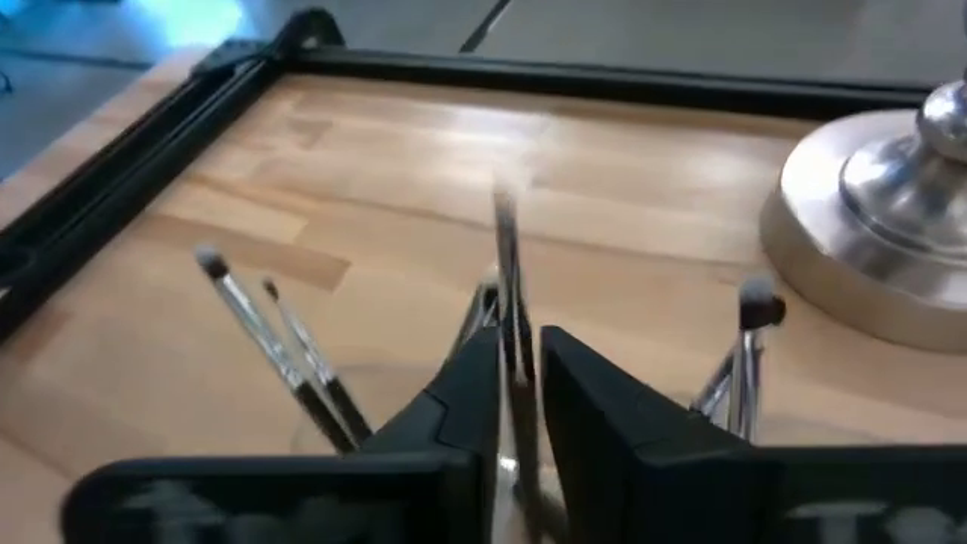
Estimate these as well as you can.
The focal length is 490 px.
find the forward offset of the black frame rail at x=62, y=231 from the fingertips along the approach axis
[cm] Approximately 24.6 centimeters.
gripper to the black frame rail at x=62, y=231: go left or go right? I'd say left.
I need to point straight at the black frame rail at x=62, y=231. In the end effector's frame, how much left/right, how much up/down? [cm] Go 31.7 centimeters to the left and 4.4 centimeters down.
